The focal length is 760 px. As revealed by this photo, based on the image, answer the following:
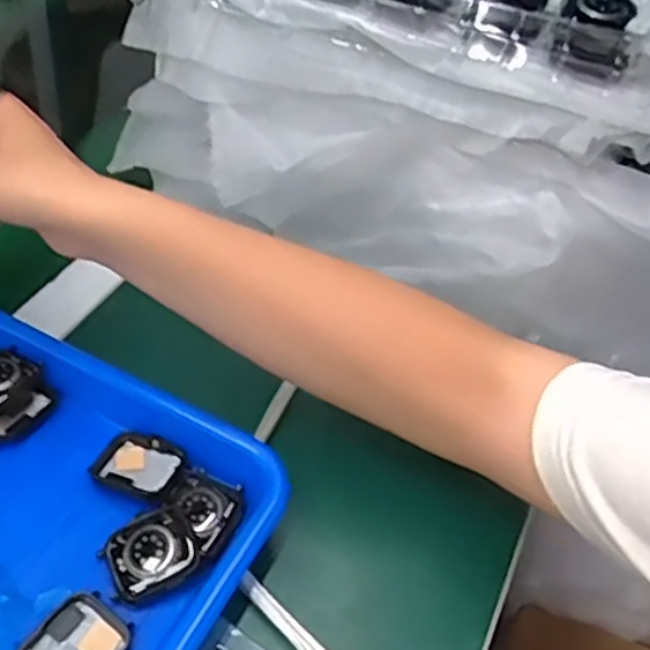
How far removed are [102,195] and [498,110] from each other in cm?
20.8

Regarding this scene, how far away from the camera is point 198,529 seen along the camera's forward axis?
362mm

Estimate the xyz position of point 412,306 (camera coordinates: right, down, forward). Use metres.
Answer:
(0.042, -0.009, 0.382)

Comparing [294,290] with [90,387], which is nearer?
[294,290]

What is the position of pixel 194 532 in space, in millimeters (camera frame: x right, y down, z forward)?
(-62, 98, 359)

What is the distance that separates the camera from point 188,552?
350 millimetres

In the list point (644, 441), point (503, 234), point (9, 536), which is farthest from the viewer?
point (503, 234)

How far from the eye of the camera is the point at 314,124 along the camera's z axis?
44.5 centimetres

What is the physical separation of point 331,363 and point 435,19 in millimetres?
184

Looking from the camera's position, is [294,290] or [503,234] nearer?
[294,290]

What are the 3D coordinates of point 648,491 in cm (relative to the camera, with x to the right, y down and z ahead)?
(11.6, 6.0, 29.5)

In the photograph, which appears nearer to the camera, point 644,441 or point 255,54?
point 644,441

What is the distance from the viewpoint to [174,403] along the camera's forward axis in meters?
0.40

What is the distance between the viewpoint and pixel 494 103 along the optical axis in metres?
0.41

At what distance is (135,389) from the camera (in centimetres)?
40.2

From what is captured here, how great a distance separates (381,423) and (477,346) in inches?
2.54

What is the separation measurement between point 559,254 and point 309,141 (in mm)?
155

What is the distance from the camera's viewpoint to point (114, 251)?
0.37 metres

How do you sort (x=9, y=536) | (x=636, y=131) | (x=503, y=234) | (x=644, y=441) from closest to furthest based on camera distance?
1. (x=644, y=441)
2. (x=9, y=536)
3. (x=636, y=131)
4. (x=503, y=234)

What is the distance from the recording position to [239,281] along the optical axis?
0.37 m

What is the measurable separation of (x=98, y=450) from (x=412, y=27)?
275 millimetres

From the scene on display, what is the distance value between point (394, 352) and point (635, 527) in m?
0.12

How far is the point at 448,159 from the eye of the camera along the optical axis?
43.5cm
